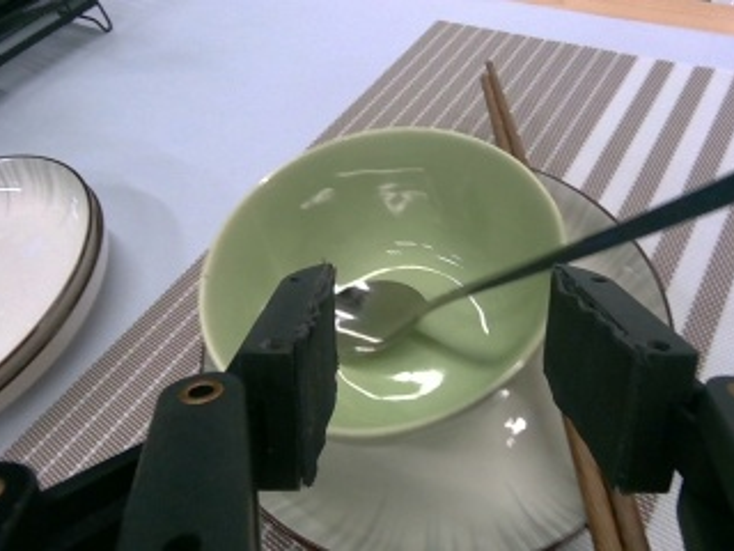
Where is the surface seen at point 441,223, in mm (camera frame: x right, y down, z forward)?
(32, -22, 213)

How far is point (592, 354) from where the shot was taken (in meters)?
0.079

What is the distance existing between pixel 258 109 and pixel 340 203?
0.182m

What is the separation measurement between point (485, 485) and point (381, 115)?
0.235 m

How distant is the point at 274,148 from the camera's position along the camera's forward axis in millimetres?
326

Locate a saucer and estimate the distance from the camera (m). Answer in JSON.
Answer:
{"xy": [430, 506], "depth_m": 0.174}

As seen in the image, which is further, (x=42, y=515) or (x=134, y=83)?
(x=134, y=83)

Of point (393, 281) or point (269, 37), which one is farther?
point (269, 37)

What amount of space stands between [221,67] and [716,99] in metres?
0.348

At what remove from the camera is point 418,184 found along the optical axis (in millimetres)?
207

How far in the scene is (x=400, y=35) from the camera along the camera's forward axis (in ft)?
1.243

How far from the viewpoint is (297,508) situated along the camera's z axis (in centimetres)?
16.5

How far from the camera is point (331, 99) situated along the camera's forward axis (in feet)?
1.135

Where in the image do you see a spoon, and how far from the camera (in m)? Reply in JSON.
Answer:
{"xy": [602, 235], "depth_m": 0.135}

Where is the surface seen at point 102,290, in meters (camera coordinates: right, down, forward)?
(-0.145, 0.008, 0.282)

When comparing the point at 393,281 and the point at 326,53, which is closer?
the point at 393,281

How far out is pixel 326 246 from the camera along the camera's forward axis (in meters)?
0.219

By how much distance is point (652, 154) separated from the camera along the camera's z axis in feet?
0.851

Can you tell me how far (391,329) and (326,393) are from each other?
0.375ft
